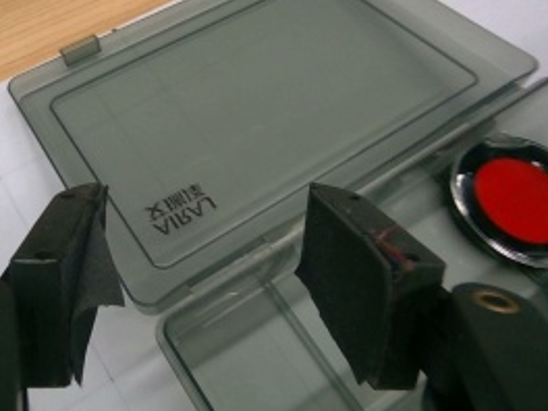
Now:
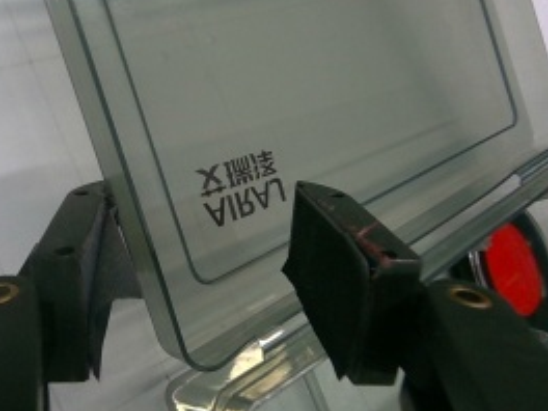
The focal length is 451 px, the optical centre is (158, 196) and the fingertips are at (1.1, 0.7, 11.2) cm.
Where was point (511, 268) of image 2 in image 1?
[517, 198]
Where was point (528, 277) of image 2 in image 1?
[545, 203]
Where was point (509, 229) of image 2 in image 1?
[505, 161]
